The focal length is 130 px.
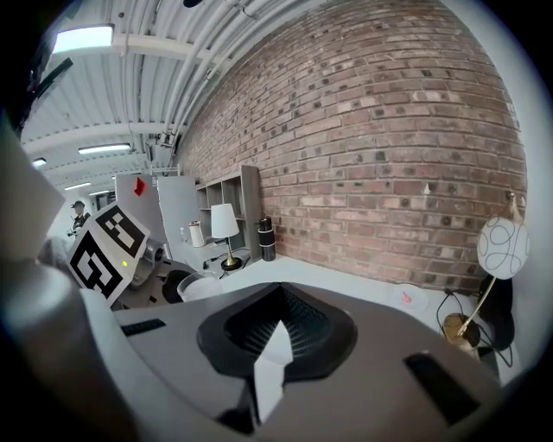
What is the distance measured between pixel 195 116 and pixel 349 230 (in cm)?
248.9

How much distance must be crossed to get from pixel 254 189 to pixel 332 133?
530mm

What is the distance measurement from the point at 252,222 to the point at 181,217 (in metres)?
1.261

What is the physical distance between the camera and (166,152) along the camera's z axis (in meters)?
2.451

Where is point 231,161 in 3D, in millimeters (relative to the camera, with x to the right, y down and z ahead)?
(-413, -490, 1006)

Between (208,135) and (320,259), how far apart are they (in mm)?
1672

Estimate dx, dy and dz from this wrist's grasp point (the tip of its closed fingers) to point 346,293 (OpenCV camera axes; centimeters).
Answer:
(26.4, 23.4, 34.1)

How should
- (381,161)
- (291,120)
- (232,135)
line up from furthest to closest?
1. (232,135)
2. (291,120)
3. (381,161)

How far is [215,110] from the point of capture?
1.073m

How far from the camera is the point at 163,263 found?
0.141 m

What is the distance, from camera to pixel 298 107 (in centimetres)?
54.4

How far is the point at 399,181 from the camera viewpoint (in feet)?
1.203

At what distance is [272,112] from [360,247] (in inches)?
33.95

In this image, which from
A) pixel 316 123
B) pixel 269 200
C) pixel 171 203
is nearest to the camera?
pixel 316 123

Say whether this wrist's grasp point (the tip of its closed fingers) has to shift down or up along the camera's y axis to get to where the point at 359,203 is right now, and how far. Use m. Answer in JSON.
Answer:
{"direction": "up", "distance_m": 0.122}

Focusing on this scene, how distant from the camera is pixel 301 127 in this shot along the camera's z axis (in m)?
0.564

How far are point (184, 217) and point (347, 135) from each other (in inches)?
72.79

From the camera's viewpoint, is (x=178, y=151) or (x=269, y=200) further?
(x=178, y=151)

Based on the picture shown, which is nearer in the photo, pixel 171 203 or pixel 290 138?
pixel 290 138

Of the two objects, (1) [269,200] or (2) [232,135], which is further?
(2) [232,135]

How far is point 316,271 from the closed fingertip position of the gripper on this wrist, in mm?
578

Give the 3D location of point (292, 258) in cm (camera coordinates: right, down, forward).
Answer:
(7.1, 22.9, 76.6)

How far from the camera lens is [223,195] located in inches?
34.87

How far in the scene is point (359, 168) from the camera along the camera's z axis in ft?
1.489

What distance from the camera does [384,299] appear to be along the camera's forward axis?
0.366 meters

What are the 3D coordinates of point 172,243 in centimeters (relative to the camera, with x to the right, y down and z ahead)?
(-135.3, 28.4, 135.9)

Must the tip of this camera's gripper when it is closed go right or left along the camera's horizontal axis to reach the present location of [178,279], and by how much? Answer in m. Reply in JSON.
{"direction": "left", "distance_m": 0.136}
